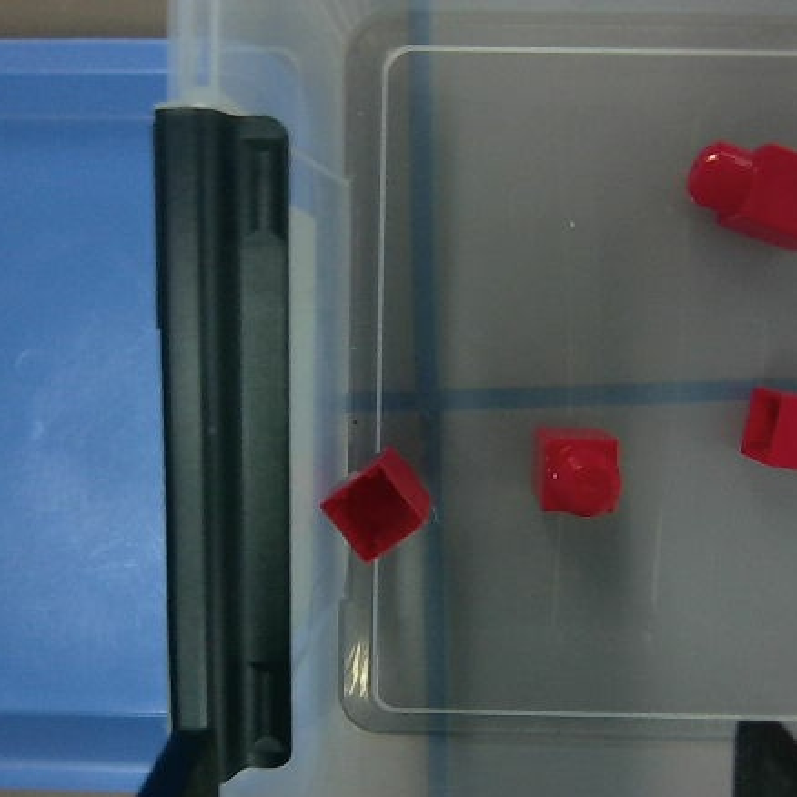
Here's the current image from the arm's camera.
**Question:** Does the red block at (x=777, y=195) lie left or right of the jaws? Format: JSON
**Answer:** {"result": "right"}

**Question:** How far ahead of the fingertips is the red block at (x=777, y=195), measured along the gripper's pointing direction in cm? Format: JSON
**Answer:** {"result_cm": 19.5}

